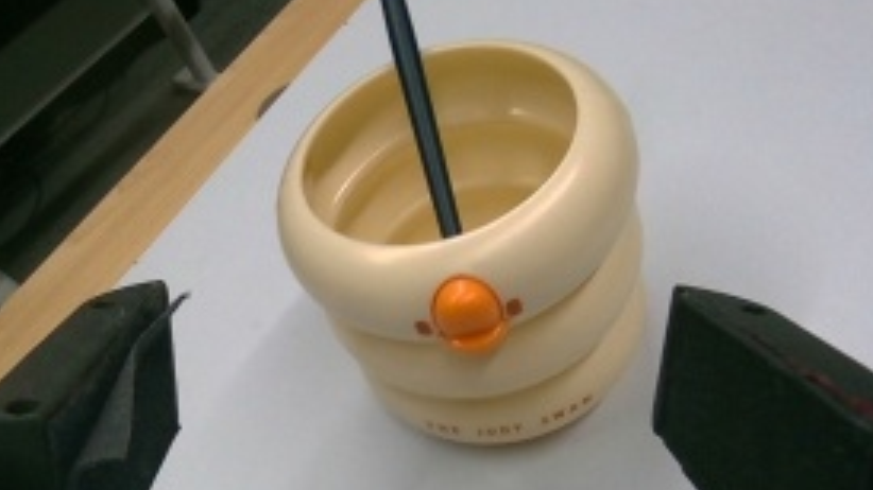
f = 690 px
- How wide does the cream ringed pen holder measure?
- About 0.101 m.
- Estimate depth: the cream ringed pen holder.
- Maybe 0.166 m.
